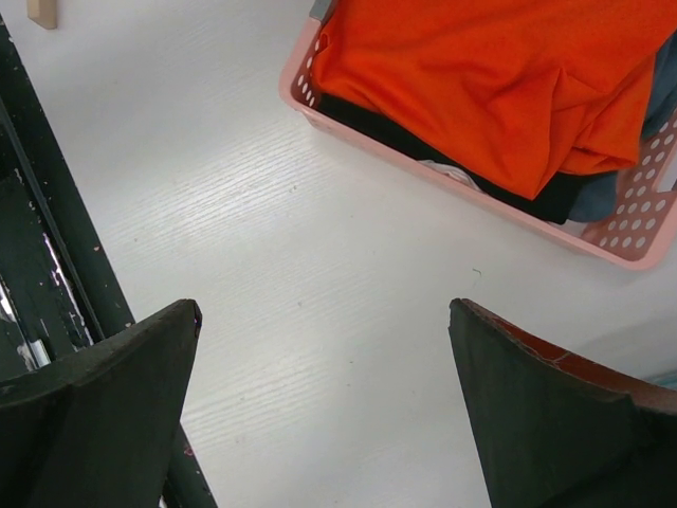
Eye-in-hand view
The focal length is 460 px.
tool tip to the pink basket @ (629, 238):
29.4 cm.
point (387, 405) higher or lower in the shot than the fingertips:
Lower.
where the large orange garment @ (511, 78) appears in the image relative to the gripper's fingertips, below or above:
Above.
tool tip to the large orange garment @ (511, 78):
24.7 cm.
